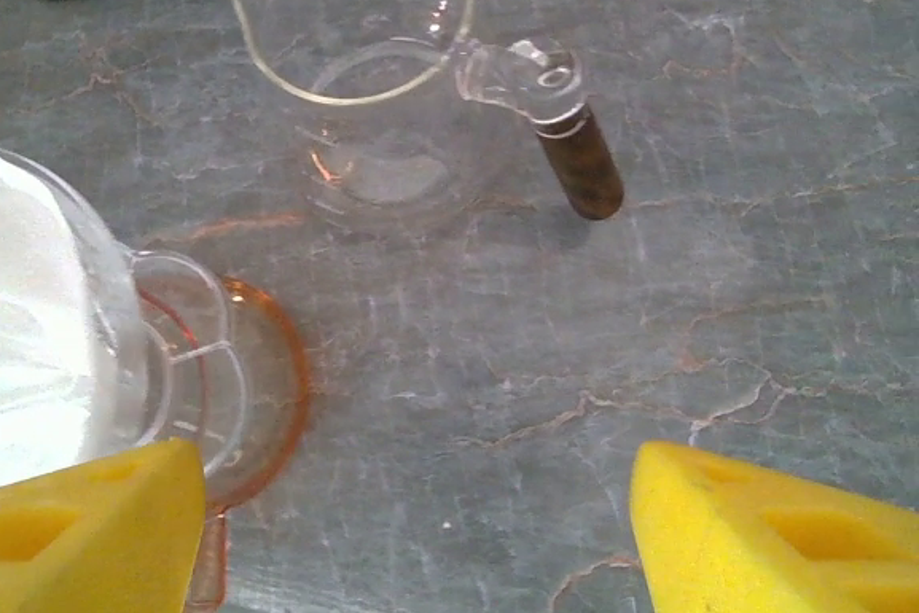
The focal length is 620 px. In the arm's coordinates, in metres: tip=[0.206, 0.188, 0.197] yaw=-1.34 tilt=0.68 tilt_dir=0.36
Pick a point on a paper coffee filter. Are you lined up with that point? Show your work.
Paper coffee filter: pixel (7, 387)
Going straight down, the gripper lands at: (462, 410)
Error right in the image ≈ -0.080 m
Error up in the image ≈ 0.012 m
Image right, in the arm's axes = (cos(yaw), sin(yaw)) = (cos(-1.34), sin(-1.34)) = (0.229, -0.973)
Image up, in the arm's axes = (-sin(yaw), cos(yaw)) = (0.973, 0.229)
Move = error right * image right + error up * image up = -0.080 * (0.229, -0.973) + 0.012 * (0.973, 0.229) = (-0.007, 0.081) m
Goal = tip + move = (0.206, 0.188) + (-0.007, 0.081) = (0.199, 0.269) m
Length of the move = sqrt((-0.007)^2 + 0.081^2) = 0.081 m
Lined up (within 0.02 m)? 0.081 >= 0.02, so no
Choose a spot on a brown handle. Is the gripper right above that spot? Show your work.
Brown handle: pixel (574, 144)
Going straight down, the gripper lands at: (462, 410)
Error right in the image ≈ 0.042 m
Error up in the image ≈ 0.091 m
Image right, in the arm's axes = (cos(yaw), sin(yaw)) = (cos(-1.34), sin(-1.34)) = (0.229, -0.973)
Image up, in the arm's axes = (-sin(yaw), cos(yaw)) = (0.973, 0.229)
Move = error right * image right + error up * image up = 0.042 * (0.229, -0.973) + 0.091 * (0.973, 0.229) = (0.098, -0.020) m
Goal = tip + move = (0.206, 0.188) + (0.098, -0.020) = (0.304, 0.168) m
Length of the move = sqrt(0.098^2 + (-0.020)^2) = 0.100 m
Lined up (within 0.02 m)? 0.100 >= 0.02, so no
